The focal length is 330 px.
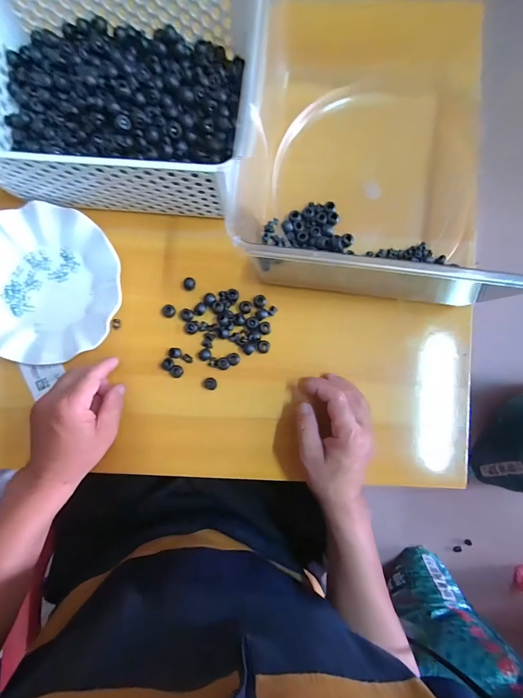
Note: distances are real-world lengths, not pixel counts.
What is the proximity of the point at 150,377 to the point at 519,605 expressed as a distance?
1527 millimetres

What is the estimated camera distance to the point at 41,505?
0.986ft

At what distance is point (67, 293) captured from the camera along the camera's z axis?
0.410 metres

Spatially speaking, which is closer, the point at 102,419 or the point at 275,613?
the point at 275,613

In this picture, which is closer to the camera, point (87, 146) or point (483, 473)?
point (87, 146)

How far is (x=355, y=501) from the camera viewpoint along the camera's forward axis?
328mm

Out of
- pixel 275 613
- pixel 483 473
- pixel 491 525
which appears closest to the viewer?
pixel 275 613

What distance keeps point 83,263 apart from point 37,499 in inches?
10.80

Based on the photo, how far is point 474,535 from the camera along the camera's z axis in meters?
1.103

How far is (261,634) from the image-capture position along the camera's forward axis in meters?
0.224

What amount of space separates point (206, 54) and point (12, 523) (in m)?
0.522

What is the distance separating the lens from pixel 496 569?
1112mm

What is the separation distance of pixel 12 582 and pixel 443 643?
76.5 centimetres

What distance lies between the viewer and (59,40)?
1.318 feet

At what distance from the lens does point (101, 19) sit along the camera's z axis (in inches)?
15.73

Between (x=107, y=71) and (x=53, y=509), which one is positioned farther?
(x=107, y=71)

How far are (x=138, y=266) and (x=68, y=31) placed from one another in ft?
0.840

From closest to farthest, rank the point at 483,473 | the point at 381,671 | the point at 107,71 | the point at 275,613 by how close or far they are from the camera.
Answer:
the point at 381,671 → the point at 275,613 → the point at 107,71 → the point at 483,473

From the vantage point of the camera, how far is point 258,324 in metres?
0.399

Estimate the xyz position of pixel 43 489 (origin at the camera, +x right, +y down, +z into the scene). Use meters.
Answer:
(-0.218, 0.141, 0.304)

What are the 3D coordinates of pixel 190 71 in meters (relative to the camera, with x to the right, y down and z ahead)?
(-0.080, -0.295, 0.400)

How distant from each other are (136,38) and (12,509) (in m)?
0.512

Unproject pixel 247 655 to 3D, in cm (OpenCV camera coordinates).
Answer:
(-1.0, 21.0, 19.8)
